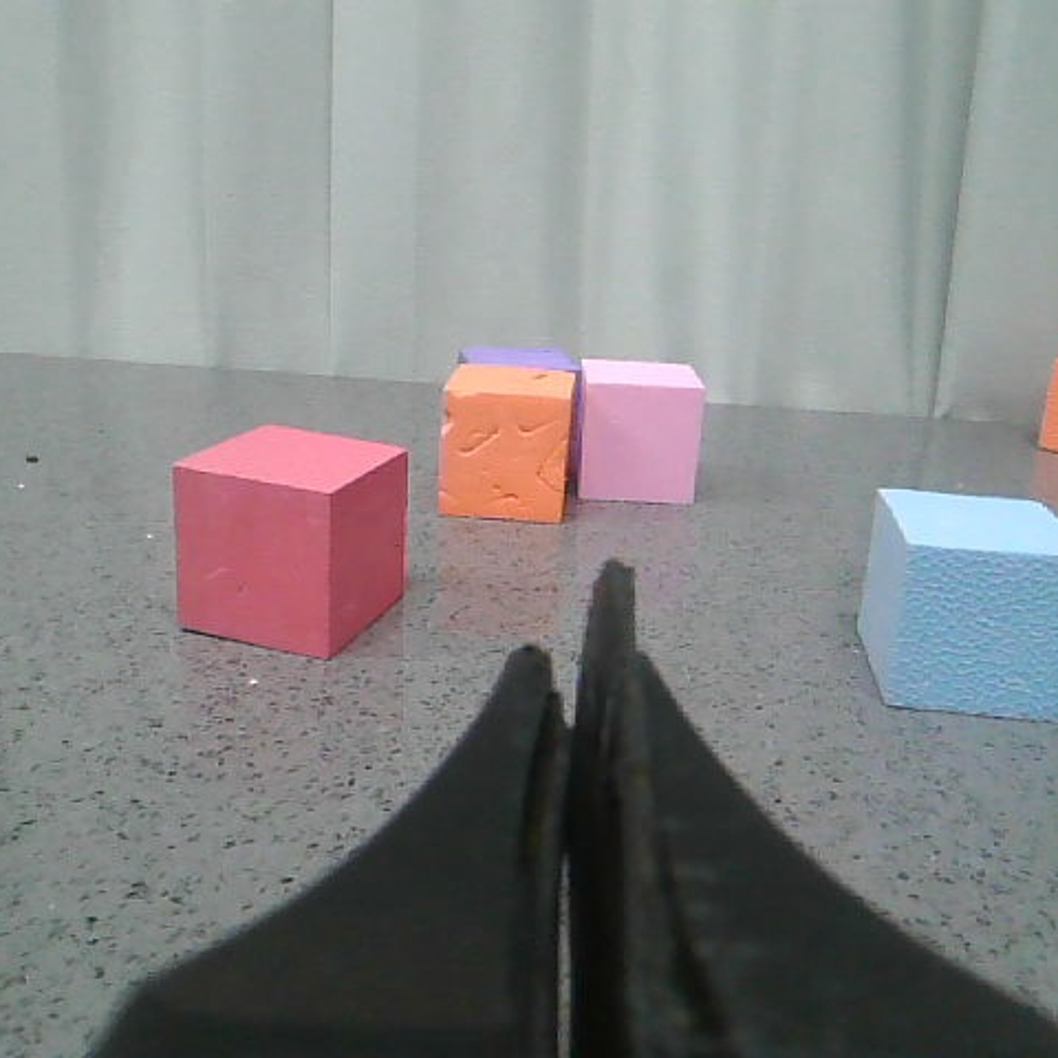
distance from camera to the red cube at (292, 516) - 35.7 cm
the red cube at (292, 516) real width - 8.0 cm
